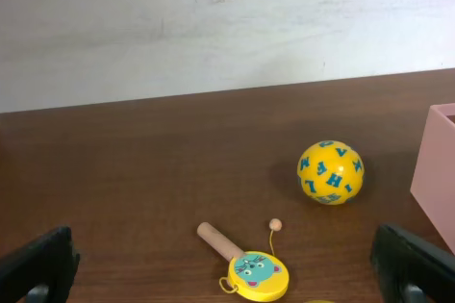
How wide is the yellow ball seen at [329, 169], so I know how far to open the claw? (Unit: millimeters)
About 67 millimeters.

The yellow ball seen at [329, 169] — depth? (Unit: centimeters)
About 31.4 centimeters.

